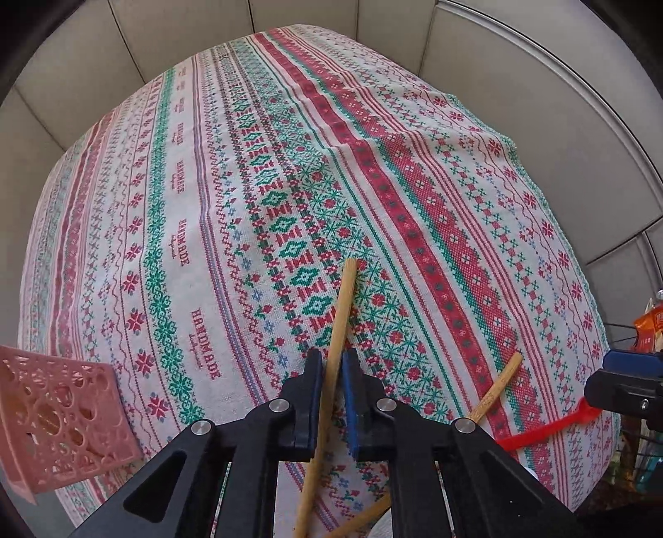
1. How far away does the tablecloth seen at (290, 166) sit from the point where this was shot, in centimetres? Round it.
15 cm
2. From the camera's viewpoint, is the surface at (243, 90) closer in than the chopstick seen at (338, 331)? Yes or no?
no
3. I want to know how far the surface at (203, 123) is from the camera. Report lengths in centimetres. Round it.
19 cm
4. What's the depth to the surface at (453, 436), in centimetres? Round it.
6 cm
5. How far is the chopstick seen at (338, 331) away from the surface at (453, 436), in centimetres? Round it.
8 cm
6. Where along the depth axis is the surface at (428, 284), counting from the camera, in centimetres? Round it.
14 cm
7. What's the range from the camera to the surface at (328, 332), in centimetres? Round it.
13 cm
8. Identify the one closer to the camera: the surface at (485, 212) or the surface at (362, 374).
the surface at (362, 374)
